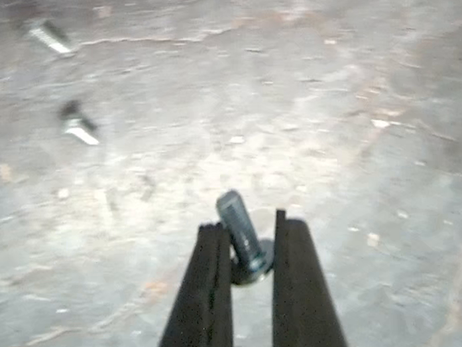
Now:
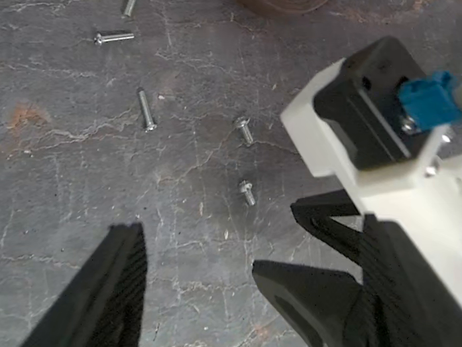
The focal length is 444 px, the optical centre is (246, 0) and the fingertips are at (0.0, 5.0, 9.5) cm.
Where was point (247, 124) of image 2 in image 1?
[46, 24]
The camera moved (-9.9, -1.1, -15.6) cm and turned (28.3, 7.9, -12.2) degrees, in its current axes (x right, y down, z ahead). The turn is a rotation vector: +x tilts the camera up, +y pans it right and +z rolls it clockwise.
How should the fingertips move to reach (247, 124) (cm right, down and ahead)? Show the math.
Same point in image 1: (46, 24)
Lens distortion: small
Without the rotation = (46, 24) rotated by (-28.3, -7.9, 12.2) degrees = (-98, 217)
Disparity in x = -98 - 247 = -345 px
Pixels from centre = -98 - 246 = -344 px
Depth = (focal length * move right - pixels from centre * move ahead) / disparity = (444 * (-9.9) - (-344) * (-15.6)) / (-345) = (-4395.6 - 5366.4) / (-345) = -9762 / (-345) = 28.3 cm
Right of the camera ~ 0.1 cm
Down from the camera ~ 7.4 cm
Offset = (right, down, depth) - fingertips = (0.1, 7.4, 28.3) - (0.0, 5.0, 9.5) = (0.1, 2.4, 18.8) cm
Would closing now pinch that exact spot? no
